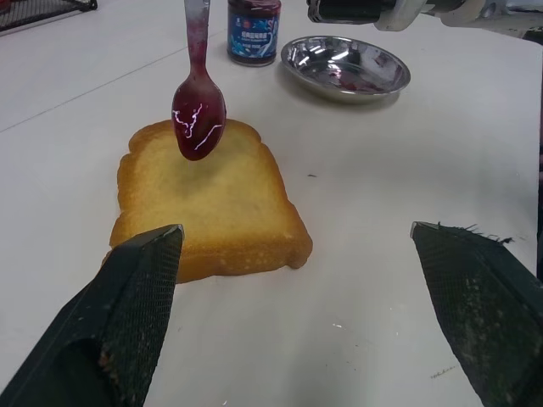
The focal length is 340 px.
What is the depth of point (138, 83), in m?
0.325
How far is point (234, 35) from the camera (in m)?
0.352
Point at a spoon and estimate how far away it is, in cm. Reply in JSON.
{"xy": [197, 102], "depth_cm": 16.4}
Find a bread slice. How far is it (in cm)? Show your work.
Location: (208, 198)
Endpoints: (119, 208), (284, 187)
Span in pixels = √((284 - 119)² + (208 - 187)²) = 166 px
Actual span ≈ 10.2 cm
Depth = focal length × actual span / span in pixels = 340 × 10.2 / 166 = 20.9 cm
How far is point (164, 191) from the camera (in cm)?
20.7
